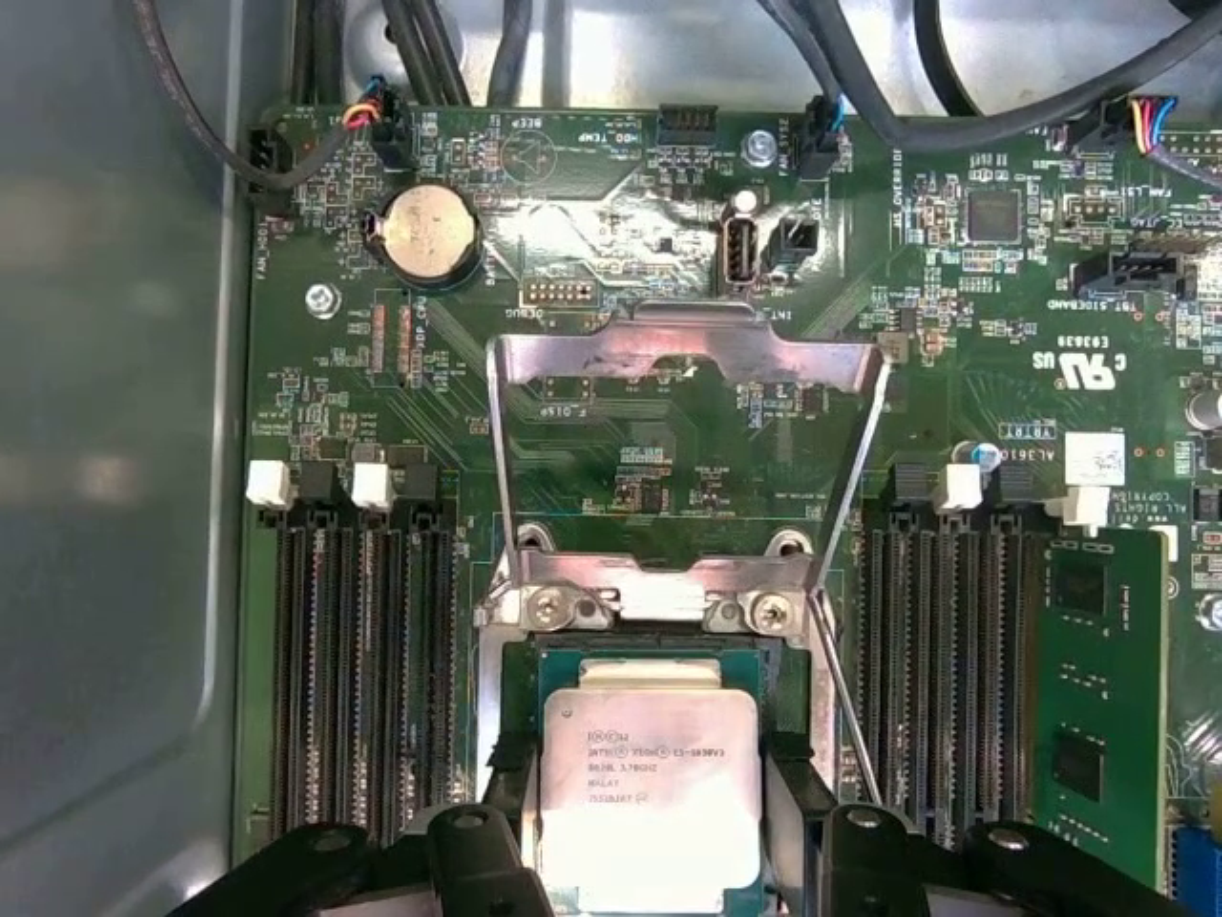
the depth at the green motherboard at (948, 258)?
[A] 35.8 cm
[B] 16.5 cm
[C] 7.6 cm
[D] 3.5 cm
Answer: B
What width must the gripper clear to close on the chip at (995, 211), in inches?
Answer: 0.5 in
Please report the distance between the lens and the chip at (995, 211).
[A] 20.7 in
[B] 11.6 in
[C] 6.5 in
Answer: C
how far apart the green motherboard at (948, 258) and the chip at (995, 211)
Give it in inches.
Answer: 0.6 in
